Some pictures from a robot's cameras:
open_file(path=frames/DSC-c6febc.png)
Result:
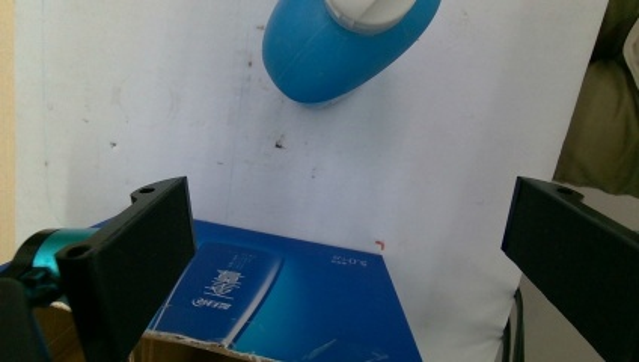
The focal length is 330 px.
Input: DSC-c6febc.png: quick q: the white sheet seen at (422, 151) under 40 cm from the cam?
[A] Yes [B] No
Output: A
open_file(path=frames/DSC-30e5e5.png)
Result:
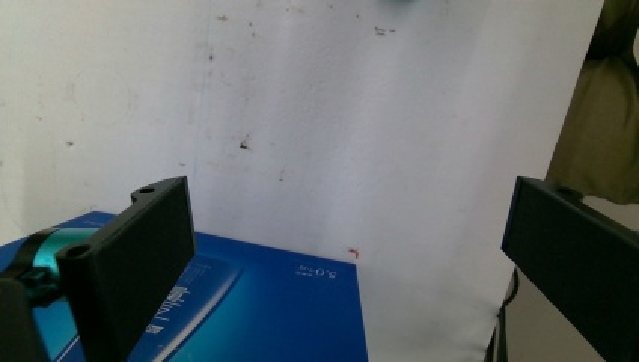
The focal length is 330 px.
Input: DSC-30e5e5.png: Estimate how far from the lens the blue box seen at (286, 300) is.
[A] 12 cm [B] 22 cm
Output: B
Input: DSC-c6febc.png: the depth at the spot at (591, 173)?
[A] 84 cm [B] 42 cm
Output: B
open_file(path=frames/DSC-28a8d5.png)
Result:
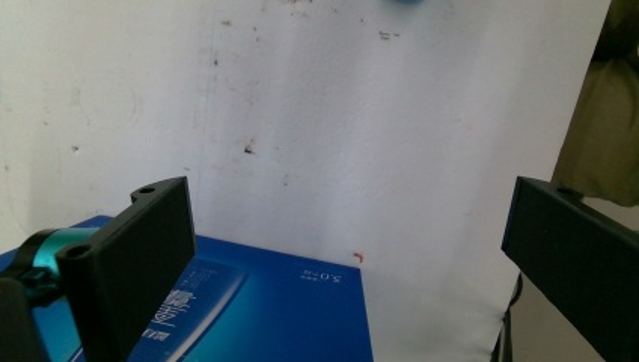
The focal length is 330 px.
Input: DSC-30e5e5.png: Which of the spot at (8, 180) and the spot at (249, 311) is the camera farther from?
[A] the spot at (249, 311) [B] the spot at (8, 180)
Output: B
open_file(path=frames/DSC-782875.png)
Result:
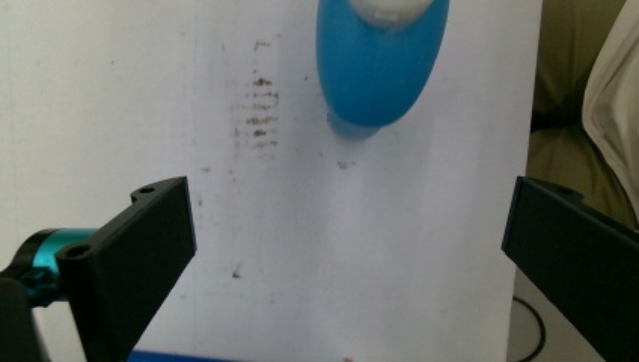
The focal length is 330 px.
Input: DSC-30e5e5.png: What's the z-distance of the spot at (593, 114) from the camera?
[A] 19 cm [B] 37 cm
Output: B
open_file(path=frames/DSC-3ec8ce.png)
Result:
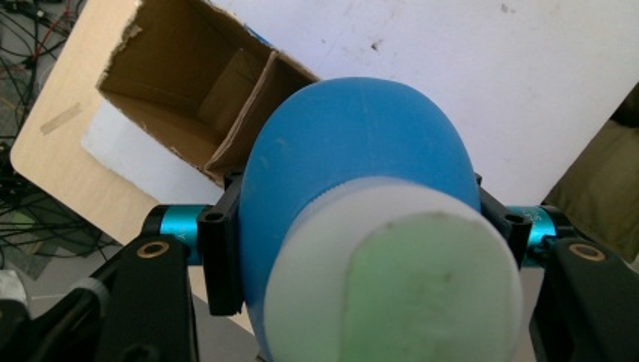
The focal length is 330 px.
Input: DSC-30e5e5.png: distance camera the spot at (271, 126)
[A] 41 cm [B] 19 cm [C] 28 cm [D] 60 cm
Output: C
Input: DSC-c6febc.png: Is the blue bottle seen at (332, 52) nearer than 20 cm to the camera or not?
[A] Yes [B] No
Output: A
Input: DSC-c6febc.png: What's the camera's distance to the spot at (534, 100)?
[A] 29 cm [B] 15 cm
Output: A
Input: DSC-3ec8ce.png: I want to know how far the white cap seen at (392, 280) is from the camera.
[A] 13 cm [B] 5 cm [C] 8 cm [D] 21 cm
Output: B
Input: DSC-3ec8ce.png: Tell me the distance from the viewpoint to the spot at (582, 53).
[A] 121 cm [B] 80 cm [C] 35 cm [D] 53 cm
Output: C
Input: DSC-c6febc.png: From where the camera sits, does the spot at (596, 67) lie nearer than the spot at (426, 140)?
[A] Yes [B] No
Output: B
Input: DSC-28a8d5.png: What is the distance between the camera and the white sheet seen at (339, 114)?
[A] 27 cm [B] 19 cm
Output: A
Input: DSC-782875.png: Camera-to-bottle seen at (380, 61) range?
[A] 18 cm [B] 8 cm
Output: A
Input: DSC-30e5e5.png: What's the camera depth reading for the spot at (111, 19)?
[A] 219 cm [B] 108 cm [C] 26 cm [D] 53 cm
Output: C
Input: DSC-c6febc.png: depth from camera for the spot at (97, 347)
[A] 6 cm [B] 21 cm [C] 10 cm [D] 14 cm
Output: A
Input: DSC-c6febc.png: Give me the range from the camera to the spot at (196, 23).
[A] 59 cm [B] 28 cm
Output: B
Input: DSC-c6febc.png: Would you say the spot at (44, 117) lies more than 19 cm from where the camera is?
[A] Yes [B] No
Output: A
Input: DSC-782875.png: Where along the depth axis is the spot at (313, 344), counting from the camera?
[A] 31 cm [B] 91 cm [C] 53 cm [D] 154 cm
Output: A
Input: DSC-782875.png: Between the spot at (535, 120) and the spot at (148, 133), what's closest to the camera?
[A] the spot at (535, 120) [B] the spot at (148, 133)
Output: B
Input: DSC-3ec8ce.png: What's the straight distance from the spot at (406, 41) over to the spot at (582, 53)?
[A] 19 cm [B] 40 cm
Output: A
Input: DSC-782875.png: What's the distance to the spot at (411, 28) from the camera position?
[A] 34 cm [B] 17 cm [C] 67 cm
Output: B
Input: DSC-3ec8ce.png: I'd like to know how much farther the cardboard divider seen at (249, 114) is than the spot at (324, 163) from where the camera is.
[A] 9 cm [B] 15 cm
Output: B
